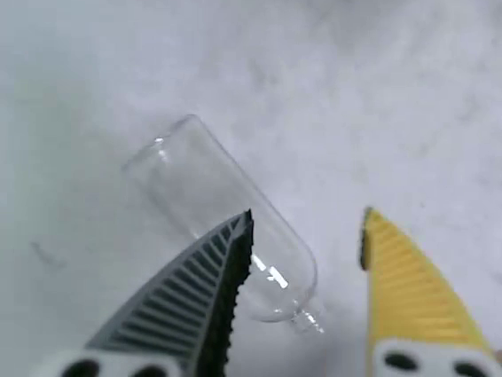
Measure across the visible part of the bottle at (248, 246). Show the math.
Actual size: about 13.0 cm
Edges: (155, 138), (322, 333)
Size in the image = sqrt((322 - 155)^2 + (333 - 138)^2) = 257 px
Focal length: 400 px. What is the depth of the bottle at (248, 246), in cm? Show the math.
Depth = focal length * actual size / size in the image = 400 * 13.0 / 257 = 20.2 cm
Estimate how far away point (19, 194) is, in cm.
22.4
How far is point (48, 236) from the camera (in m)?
0.23
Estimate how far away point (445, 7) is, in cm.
16.2
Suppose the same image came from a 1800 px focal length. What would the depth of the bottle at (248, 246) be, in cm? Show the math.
Depth = focal length * actual size / size in the image = 1800 * 13.0 / 257 = 91.1 cm
